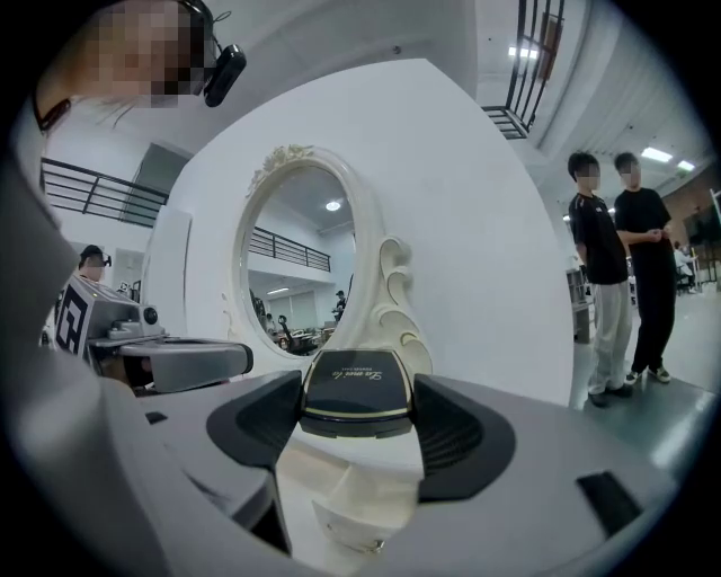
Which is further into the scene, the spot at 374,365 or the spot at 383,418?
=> spot at 374,365
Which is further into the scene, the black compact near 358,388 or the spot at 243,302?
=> spot at 243,302
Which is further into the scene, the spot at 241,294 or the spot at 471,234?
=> spot at 241,294
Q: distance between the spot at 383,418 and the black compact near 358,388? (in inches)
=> 1.0
